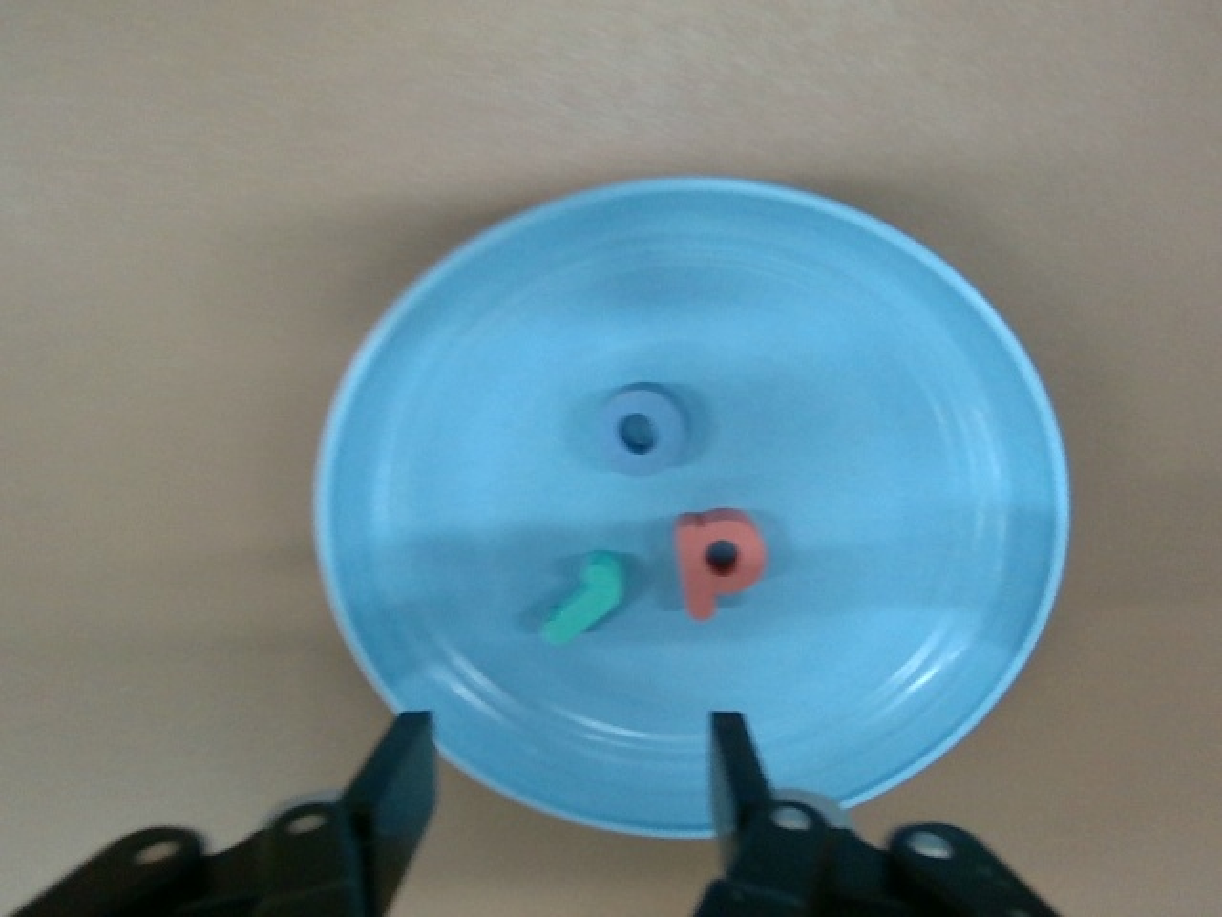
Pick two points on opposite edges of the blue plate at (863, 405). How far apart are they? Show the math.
Actual span: about 19.1 cm
Opposite edges: (325, 577), (1057, 429)
Span in the image = sqrt((1057 - 325)^2 + (577 - 429)^2) = 747 px
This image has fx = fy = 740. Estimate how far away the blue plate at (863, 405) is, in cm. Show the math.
Distance = focal length * actual span / span in the image = 740 * 19.1 / 747 = 18.9 cm
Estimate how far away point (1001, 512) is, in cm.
19.8
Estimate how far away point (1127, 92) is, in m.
0.172
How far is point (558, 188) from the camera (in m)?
0.187
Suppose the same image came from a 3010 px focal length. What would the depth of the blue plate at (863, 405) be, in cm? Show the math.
Distance = focal length * actual span / span in the image = 3010 * 19.1 / 747 = 77.0 cm
